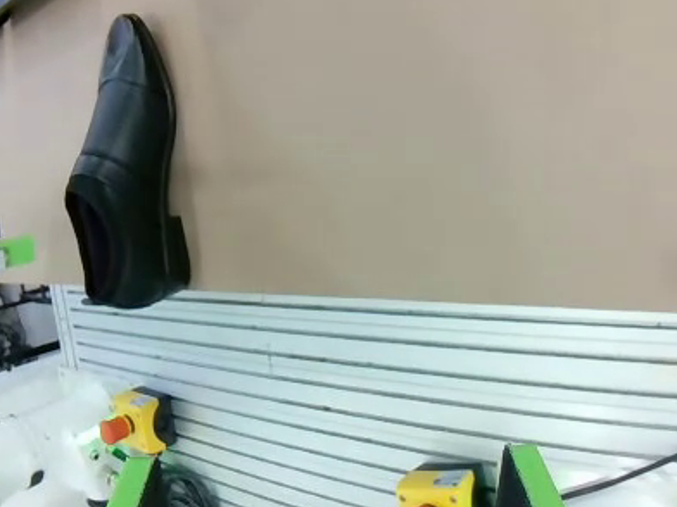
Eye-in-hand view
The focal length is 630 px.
Query: How far back from the lens is the white slatted panel at pixel 463,378 (m)? Number only.
Result: 0.591
Query: i need the depth for the spot at pixel 132,438
Give it in m. Number only.
Result: 0.859
Query: Please report the distance between the lens and the spot at pixel 548,250. Give it in m. Number only.
Result: 0.383
Query: distance from camera to the spot at pixel 617,43 (m)? Number only.
Result: 0.333
Query: the depth at the spot at pixel 144,314 (m)? Number only.
Result: 0.884
Query: Could you estimate how far the spot at pixel 171,111 is from the camera (m)? Number only.
Result: 0.555
